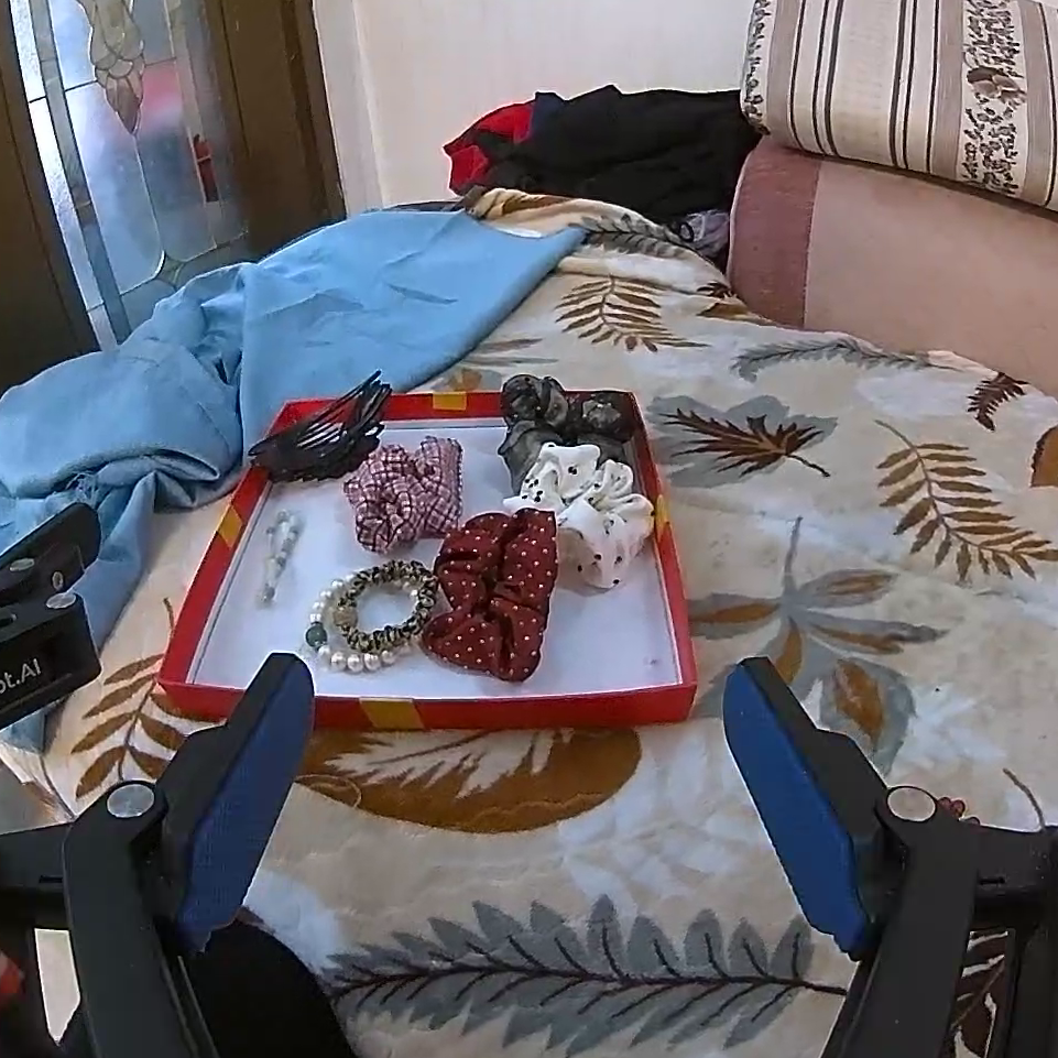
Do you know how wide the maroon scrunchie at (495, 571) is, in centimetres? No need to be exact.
about 6 centimetres
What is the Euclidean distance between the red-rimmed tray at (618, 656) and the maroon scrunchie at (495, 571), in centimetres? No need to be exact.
about 8 centimetres
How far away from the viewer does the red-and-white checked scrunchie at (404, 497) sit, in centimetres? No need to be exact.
about 38 centimetres
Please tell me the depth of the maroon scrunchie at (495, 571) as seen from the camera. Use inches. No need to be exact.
about 13 inches
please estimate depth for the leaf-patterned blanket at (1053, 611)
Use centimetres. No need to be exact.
about 32 centimetres
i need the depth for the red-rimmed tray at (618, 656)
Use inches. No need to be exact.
about 13 inches
